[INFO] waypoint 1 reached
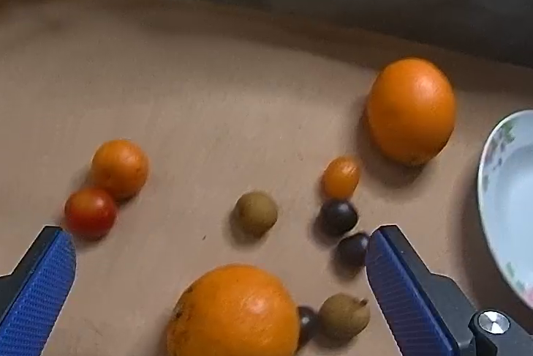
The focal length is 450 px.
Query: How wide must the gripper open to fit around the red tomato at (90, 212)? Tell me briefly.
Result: Best guess: 0.033 meters.
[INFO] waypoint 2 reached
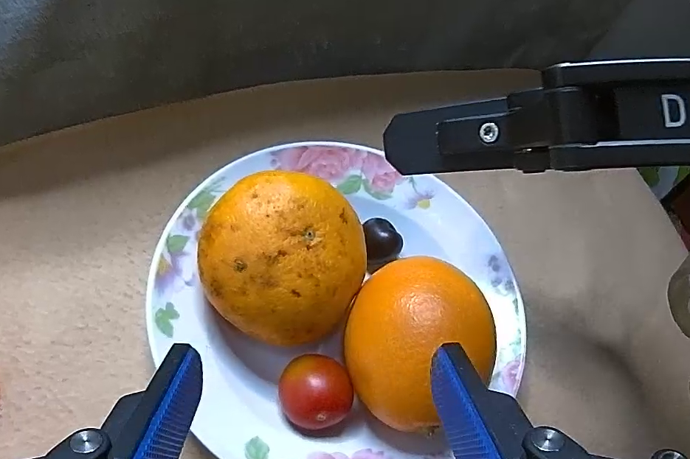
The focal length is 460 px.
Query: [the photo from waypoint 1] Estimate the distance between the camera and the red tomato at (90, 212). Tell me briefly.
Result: That's 0.262 meters.
